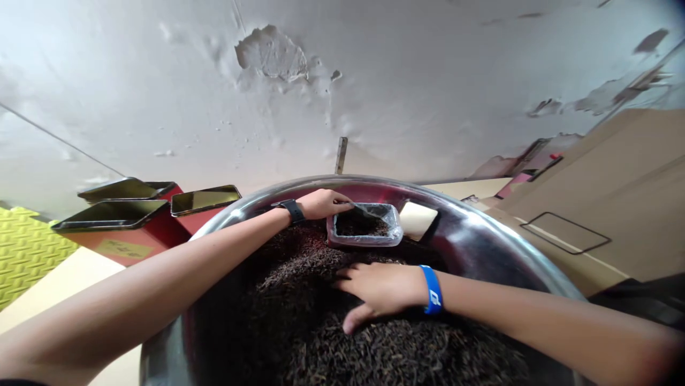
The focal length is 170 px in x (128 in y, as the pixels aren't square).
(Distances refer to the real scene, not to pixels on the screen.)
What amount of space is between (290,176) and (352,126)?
0.32 meters

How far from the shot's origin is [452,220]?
415mm

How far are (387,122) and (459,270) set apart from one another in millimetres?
621

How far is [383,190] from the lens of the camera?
506mm

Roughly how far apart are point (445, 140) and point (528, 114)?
0.36 meters

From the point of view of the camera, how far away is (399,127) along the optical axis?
0.64 m

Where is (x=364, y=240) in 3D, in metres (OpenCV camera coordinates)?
(0.055, 0.116, 0.305)

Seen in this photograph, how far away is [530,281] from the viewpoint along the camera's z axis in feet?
0.86

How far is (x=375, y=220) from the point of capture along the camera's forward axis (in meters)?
0.37

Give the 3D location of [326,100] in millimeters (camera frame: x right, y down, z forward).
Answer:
(-23, -357, 488)

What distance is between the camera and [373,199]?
0.53 metres

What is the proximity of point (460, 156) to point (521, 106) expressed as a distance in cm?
30.4

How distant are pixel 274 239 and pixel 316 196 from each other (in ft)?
0.70

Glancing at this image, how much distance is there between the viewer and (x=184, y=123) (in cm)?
44.5

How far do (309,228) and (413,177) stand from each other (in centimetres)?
66.7

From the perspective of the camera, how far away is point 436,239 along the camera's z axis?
43.9cm

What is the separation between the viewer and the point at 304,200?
0.30 metres

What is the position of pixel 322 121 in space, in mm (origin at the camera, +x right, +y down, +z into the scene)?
(-38, -295, 525)
